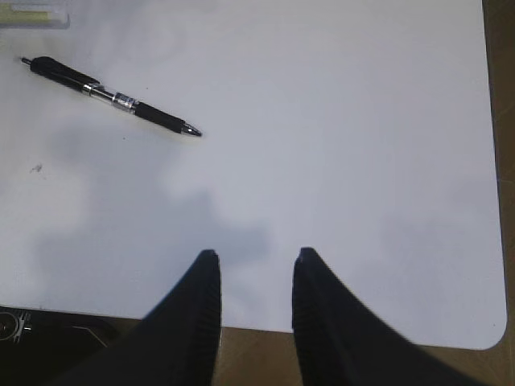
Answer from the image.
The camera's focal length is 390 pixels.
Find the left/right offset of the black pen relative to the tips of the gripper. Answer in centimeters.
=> 15.4cm left
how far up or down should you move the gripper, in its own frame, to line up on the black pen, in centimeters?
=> 2.4cm up
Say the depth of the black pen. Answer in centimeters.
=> ~30.3cm
